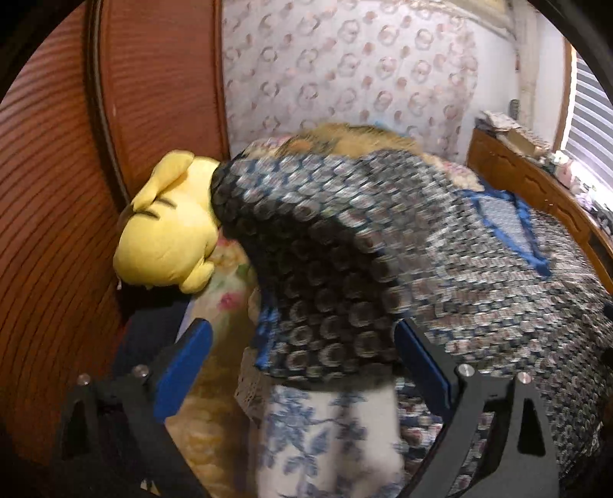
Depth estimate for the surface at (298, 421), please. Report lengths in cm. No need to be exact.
12

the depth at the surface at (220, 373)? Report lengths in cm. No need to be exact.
34

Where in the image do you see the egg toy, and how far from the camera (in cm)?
no egg toy in view

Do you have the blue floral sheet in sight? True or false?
true

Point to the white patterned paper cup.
no white patterned paper cup visible

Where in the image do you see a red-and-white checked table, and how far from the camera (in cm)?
red-and-white checked table not found

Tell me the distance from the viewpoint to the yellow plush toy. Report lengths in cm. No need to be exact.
41

